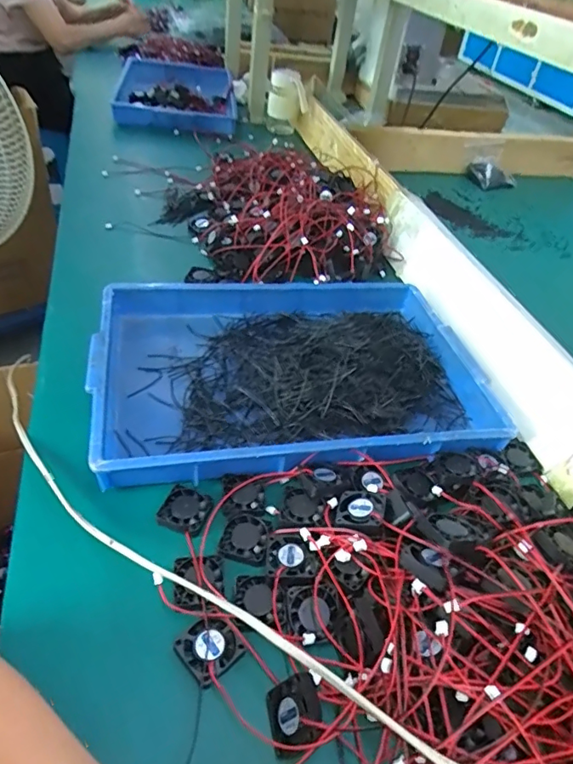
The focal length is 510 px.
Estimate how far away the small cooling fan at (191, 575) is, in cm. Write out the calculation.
Endpoints: (206, 556), (206, 610)
True size ≈ 4.3 cm
Size in pixels = 610 - 556 = 54 px
Distance = focal length × true size / size in pixels = 510 × 4.3 / 54 = 40.6 cm
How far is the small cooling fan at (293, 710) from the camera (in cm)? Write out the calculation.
Endpoints: (294, 673), (293, 756)
True size ≈ 5.4 cm
Size in pixels = √((294 - 293)² + (756 - 673)²) = 83 px
Distance = focal length × true size / size in pixels = 510 × 5.4 / 83 = 33.2 cm
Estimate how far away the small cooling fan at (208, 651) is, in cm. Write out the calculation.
Endpoints: (186, 668), (231, 628)
True size ≈ 4.3 cm
Size in pixels = √((231 - 186)² + (668 - 628)²) = 60 px
Distance = focal length × true size / size in pixels = 510 × 4.3 / 60 = 36.5 cm
